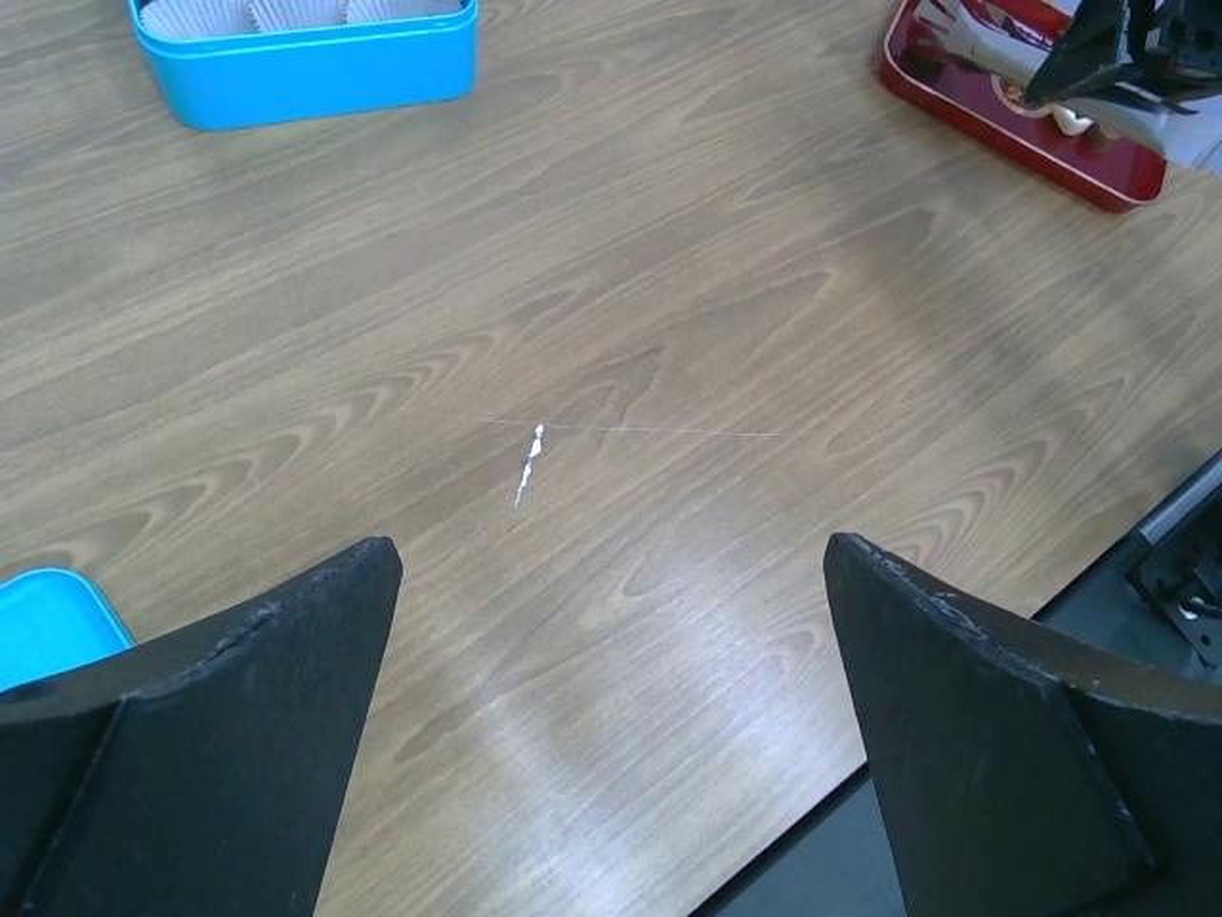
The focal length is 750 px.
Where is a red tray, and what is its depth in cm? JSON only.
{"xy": [1117, 172], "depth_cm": 58.5}
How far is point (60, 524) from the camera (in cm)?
35.0
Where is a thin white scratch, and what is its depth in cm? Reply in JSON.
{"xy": [537, 447], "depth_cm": 41.3}
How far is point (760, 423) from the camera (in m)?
0.446
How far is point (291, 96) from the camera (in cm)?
43.2
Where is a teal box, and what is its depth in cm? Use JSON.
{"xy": [235, 81], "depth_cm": 41.0}
